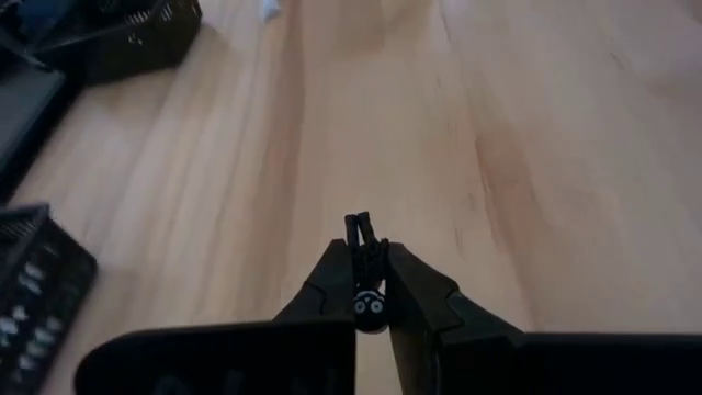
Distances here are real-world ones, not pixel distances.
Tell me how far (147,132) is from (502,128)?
283 millimetres

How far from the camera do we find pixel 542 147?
18.8cm

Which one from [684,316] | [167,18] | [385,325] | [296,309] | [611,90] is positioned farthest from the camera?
[167,18]

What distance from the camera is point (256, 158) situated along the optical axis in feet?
0.811

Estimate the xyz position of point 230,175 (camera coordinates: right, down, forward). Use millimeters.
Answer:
(-85, -18, 245)

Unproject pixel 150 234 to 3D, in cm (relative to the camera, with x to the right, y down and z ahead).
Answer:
(-13.6, 2.2, 23.6)

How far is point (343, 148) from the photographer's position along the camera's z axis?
22.8 centimetres

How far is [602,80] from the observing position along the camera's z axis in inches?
7.88

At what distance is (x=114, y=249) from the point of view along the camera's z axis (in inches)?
9.38

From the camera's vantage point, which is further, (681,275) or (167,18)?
(167,18)

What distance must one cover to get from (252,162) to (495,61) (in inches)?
6.92

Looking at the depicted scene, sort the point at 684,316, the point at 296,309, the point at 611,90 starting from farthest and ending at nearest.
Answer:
the point at 611,90, the point at 684,316, the point at 296,309

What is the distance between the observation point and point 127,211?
10.06 inches

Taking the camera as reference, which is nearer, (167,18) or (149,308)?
(149,308)

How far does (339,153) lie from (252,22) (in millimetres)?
221

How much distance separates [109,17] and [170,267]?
0.369 meters

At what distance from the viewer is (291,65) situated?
0.975ft

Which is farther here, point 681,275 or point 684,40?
point 684,40

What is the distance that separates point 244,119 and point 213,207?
81 millimetres

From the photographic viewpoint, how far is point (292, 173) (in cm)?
22.9

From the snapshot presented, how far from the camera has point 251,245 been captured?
0.207 metres

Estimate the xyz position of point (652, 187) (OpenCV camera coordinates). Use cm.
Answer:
(13.7, -0.6, 16.1)

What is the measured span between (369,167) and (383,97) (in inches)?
2.37
